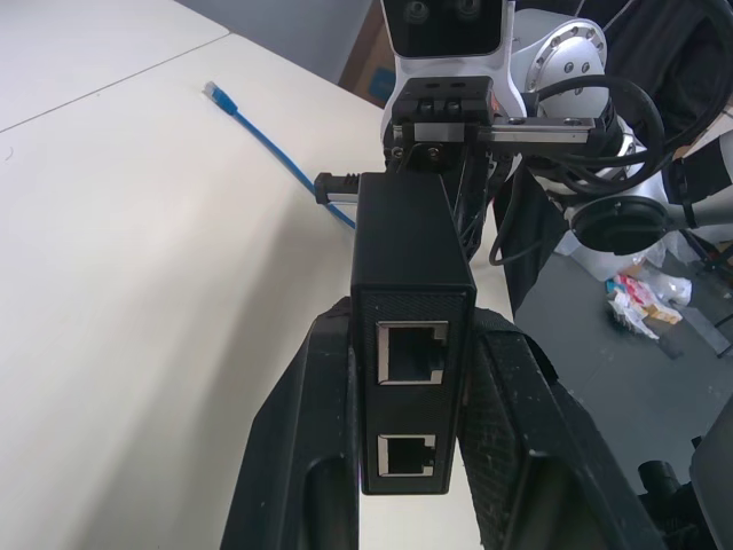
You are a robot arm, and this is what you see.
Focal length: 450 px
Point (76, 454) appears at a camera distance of 17 cm.
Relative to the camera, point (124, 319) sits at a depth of 22 cm.
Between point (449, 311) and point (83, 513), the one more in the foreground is point (449, 311).
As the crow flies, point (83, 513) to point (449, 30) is 22 cm.
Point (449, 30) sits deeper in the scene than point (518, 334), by 8 cm.
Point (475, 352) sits 8 cm from the camera.
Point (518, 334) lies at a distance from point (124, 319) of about 20 cm.
